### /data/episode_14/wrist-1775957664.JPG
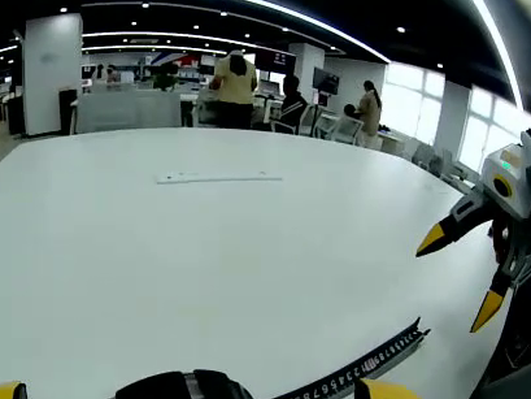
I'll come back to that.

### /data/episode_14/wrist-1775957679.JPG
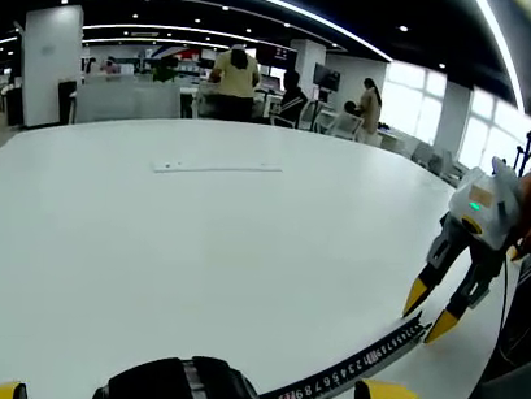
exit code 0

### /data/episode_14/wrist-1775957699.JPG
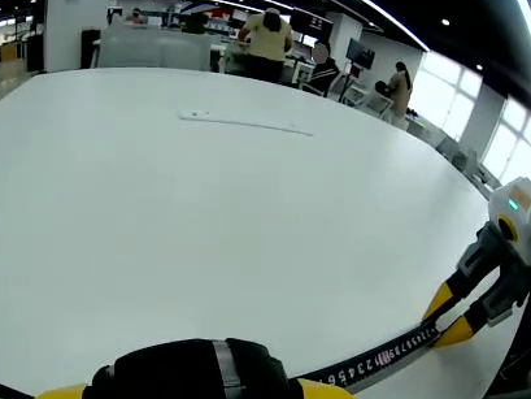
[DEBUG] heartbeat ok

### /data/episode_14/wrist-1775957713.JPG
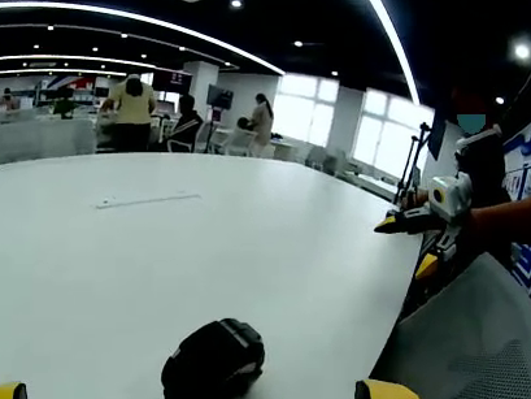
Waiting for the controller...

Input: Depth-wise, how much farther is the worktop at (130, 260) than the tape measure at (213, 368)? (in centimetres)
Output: around 20.4 cm
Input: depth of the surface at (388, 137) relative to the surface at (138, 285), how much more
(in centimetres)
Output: around 545.0 cm
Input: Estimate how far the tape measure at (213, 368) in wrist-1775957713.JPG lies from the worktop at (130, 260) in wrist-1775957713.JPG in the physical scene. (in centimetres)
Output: around 26.6 cm
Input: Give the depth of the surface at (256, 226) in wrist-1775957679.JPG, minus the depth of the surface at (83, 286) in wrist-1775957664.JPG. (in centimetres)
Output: 16.2 cm
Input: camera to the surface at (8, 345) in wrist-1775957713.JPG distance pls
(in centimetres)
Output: around 15.1 cm
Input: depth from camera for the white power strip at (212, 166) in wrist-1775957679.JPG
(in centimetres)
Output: around 58.8 cm
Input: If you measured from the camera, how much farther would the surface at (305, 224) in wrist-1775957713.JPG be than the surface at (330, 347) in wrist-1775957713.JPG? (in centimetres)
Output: around 44.5 cm
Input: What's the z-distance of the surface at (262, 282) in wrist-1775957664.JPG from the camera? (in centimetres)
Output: around 30.7 cm
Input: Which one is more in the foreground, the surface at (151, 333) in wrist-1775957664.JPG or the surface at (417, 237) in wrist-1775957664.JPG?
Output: the surface at (151, 333) in wrist-1775957664.JPG
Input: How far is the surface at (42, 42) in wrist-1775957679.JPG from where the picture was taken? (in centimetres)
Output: around 352.1 cm
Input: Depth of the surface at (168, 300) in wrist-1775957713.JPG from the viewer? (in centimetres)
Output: around 30.9 cm
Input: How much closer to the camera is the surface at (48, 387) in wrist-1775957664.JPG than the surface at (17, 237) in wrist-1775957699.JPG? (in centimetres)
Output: 4.4 cm
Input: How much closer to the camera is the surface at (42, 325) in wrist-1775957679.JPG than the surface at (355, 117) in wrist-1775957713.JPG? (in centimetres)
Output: 600.1 cm
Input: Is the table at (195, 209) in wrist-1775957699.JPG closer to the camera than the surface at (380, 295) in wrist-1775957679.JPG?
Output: yes
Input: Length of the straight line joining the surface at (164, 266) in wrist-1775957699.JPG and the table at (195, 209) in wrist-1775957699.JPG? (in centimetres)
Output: around 8.2 cm
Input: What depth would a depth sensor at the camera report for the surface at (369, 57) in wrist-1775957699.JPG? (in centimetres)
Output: around 534.2 cm
